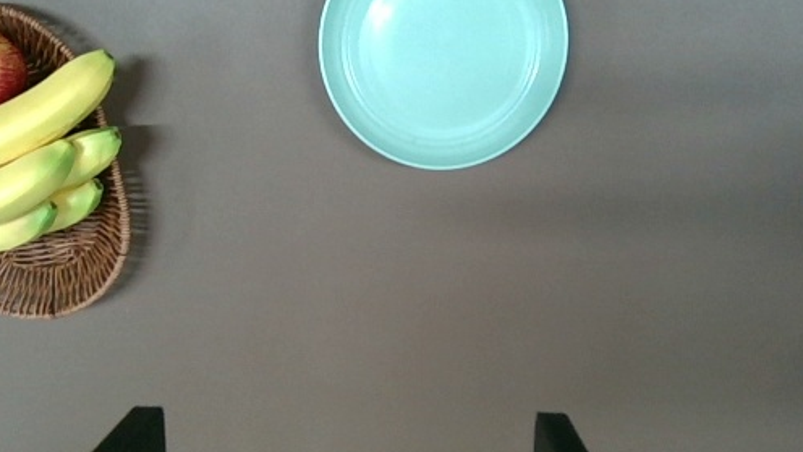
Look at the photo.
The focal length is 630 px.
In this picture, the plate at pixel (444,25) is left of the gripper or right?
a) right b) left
a
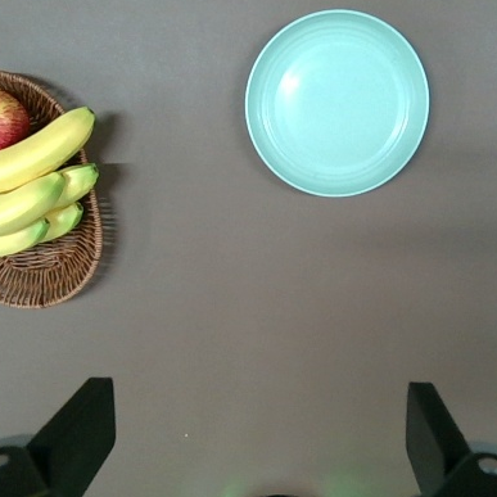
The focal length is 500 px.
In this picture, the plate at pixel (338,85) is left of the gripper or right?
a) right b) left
a
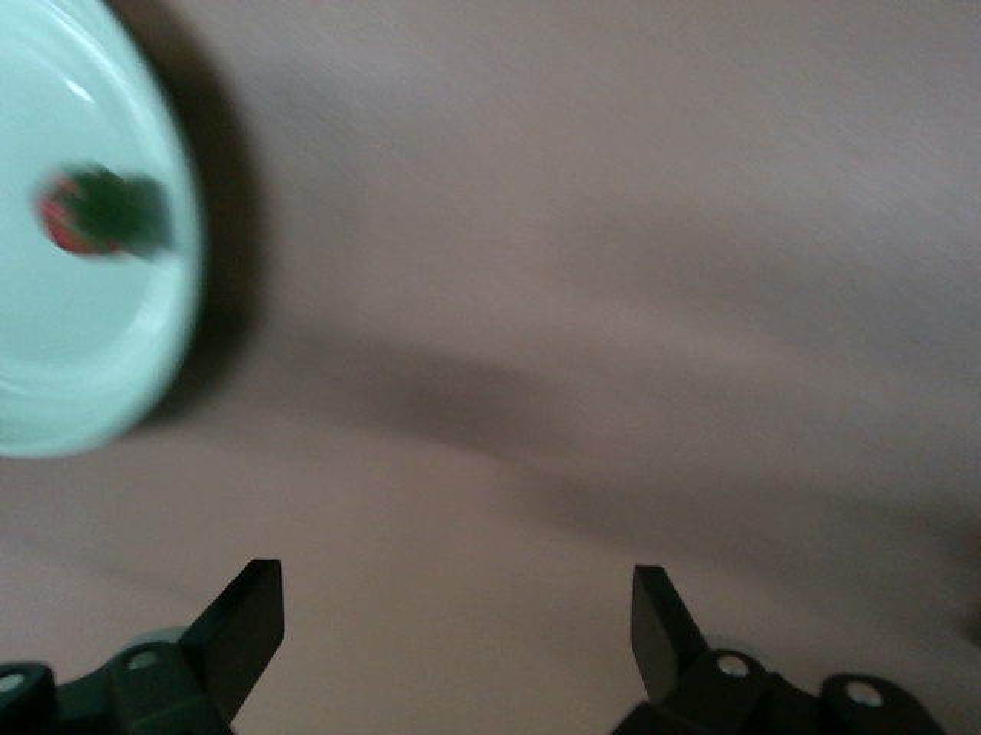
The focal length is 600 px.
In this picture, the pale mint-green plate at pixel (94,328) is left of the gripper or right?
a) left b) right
a
